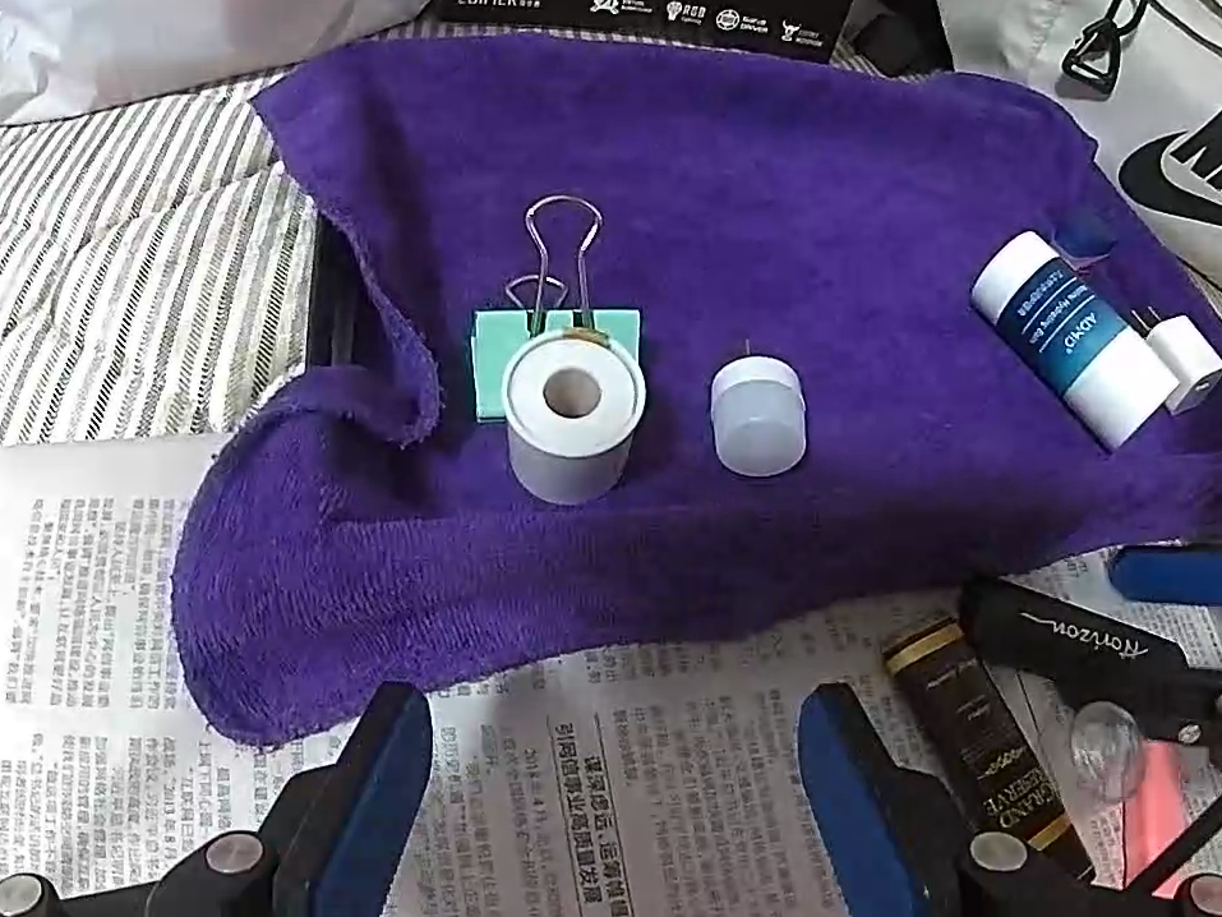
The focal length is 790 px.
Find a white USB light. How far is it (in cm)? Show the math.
Location: (759, 418)
Opposite edges: (710, 419), (806, 414)
Apparent size = sqrt((806 - 710)^2 + (419 - 414)^2) = 96 px
Real size ≈ 2.3 cm
Distance = focal length * real size / apparent size = 790 * 2.3 / 96 = 18.9 cm
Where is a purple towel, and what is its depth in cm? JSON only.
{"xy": [756, 213], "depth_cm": 26.1}
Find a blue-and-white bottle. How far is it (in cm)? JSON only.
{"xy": [1075, 341], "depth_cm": 21.8}
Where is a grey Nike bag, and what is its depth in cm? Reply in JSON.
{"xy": [1177, 60], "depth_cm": 26.5}
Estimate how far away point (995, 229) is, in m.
0.293
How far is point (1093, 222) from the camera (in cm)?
25.3
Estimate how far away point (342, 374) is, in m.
0.153
